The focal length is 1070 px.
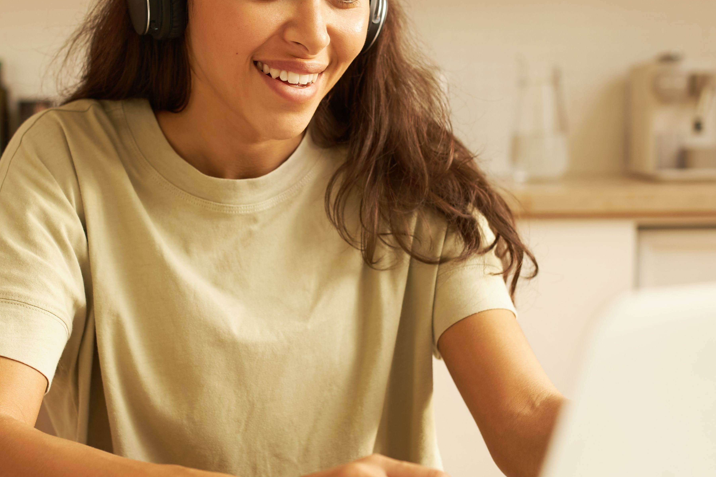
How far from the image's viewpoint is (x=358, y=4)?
46.4 inches

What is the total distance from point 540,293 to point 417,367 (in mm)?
1088

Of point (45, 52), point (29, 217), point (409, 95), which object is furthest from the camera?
point (45, 52)

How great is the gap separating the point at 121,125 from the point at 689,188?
1430 millimetres

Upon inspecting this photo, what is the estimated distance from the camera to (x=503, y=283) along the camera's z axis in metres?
1.21

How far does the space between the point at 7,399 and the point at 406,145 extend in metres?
0.55

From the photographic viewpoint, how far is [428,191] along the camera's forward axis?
4.02ft

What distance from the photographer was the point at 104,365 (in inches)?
45.2

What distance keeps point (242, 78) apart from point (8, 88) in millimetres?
1803

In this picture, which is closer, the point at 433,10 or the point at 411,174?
the point at 411,174

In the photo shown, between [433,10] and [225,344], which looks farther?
[433,10]

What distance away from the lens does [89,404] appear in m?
1.20

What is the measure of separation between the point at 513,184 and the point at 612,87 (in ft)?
1.77

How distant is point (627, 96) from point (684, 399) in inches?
101

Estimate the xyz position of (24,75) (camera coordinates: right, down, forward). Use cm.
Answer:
(-89, -43, 279)

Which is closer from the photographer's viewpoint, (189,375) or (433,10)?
(189,375)

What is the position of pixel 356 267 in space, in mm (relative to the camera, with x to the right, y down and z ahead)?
(-2, 33, 1227)

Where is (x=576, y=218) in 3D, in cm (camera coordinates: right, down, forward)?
(46, -4, 230)

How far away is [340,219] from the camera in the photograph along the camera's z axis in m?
1.23

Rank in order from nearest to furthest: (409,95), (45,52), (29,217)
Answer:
(29,217) → (409,95) → (45,52)

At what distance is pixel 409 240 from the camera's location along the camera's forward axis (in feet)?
4.00

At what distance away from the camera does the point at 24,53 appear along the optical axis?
110 inches

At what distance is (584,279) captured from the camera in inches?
90.5
